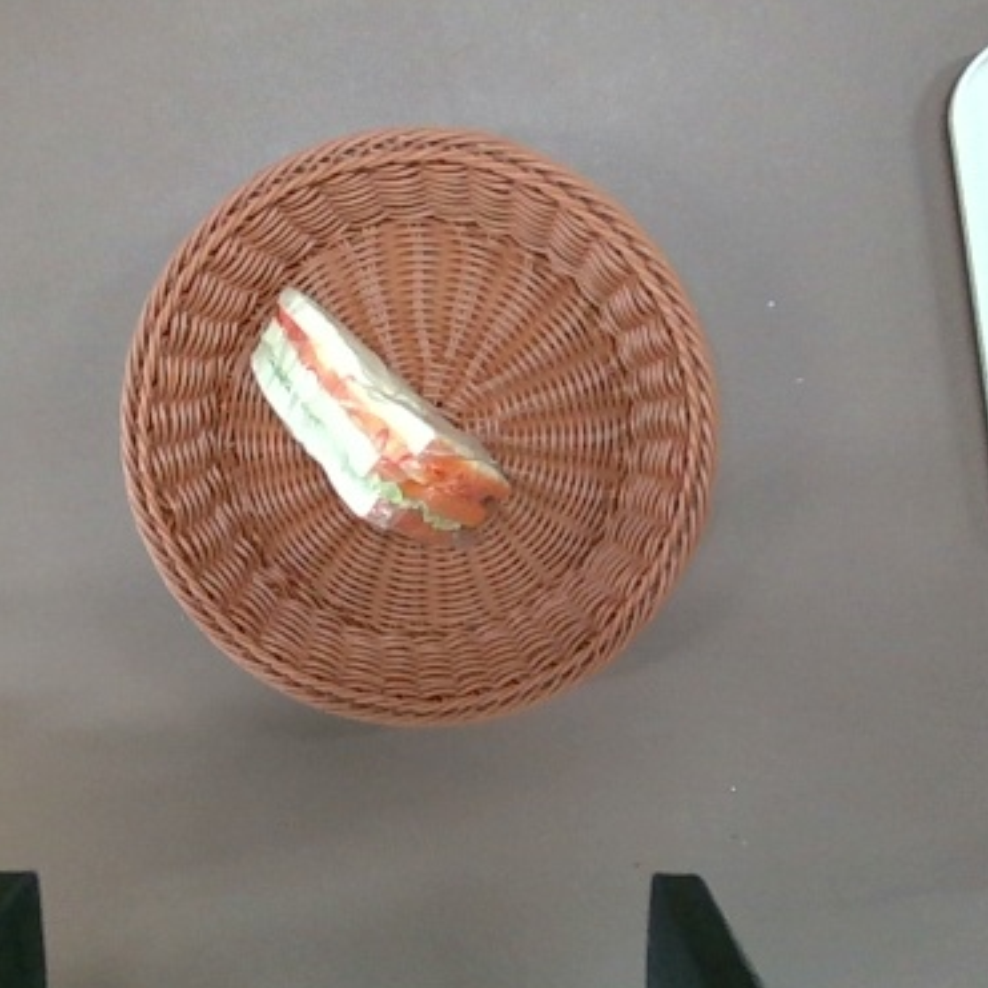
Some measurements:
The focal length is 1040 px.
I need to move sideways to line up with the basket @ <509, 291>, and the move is 55 mm to the right.
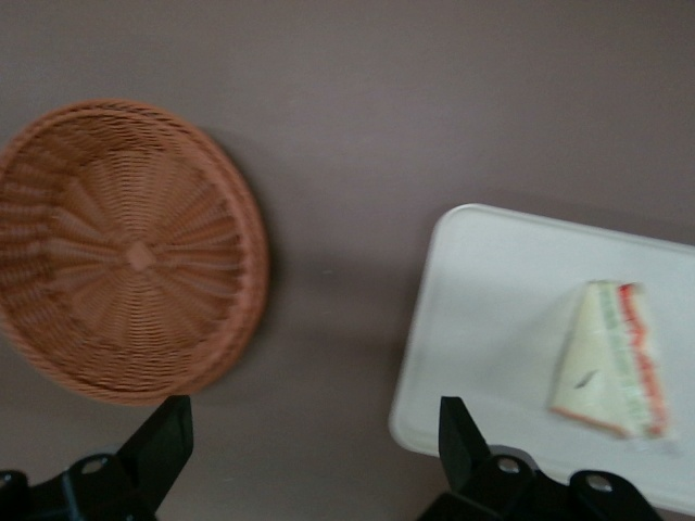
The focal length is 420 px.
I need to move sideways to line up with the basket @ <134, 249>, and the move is 212 mm to the left.
